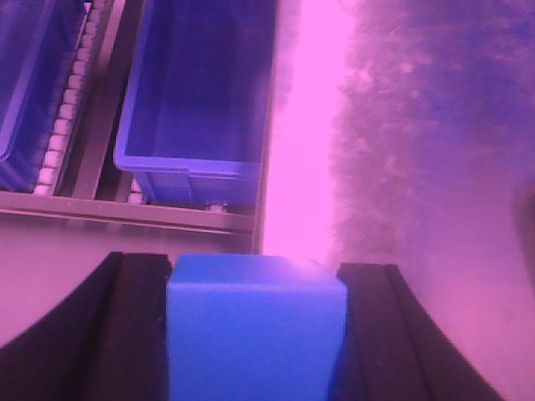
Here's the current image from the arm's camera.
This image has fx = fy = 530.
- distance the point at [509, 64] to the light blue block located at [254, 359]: 33.6 cm
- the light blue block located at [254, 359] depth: 10.0 cm
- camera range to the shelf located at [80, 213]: 91.2 cm
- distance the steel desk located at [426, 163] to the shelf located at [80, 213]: 72.6 cm
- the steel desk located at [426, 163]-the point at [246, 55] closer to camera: the steel desk located at [426, 163]
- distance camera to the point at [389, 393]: 8.0 cm
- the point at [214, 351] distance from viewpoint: 9.9 cm
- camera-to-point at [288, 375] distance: 10.1 cm
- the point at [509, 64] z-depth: 36.7 cm
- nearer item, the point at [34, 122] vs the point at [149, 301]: the point at [149, 301]
